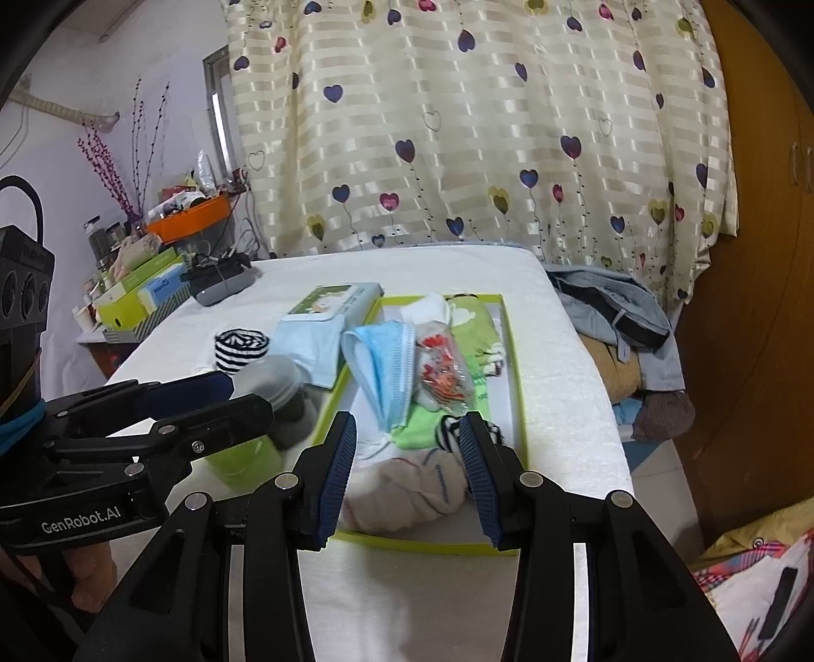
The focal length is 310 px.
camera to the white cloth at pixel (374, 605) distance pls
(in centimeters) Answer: I'd estimate 14.3cm.
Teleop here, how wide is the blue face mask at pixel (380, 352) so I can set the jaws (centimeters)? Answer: Somewhere near 4.7cm.
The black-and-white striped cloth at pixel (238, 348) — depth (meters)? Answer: 0.347m or so.
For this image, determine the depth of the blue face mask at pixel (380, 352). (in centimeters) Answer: The depth is 23.4cm.
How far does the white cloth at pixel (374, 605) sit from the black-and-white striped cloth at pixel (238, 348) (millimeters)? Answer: About 317mm, straight-line.
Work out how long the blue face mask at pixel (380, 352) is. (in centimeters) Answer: It measures roughly 7.9cm.
